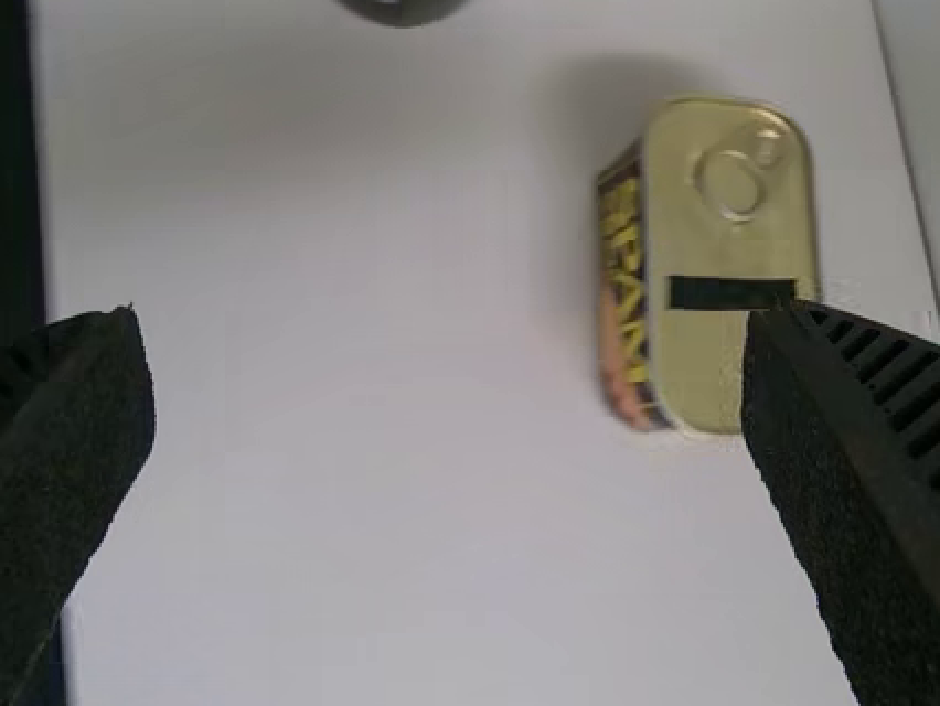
Sliding the camera sideways to centre the black strip at column 696, row 296, which way should it move, right or left? -> right
Moving the gold tin at column 707, row 204 which way, right or left, would make it less off-centre in the picture? -> left
